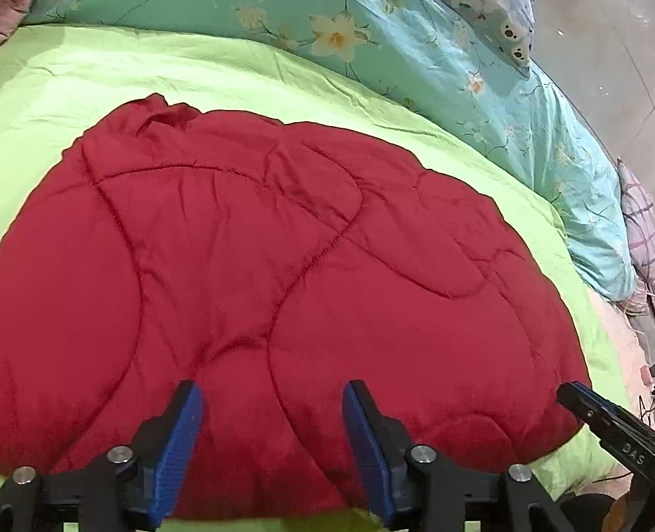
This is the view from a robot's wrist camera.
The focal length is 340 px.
distance camera point column 460, row 340
Measure in centimeters. Number only.
18.5
Does the gap between the lens and point column 32, row 226 exceed 9 centimeters? True or false?
True.
How distant is point column 309, row 81 from point column 32, row 226 in centimeters? Number only.
53.6
So how far away from us is point column 346, row 76 in this picture in centimeters? Number only.
58.4
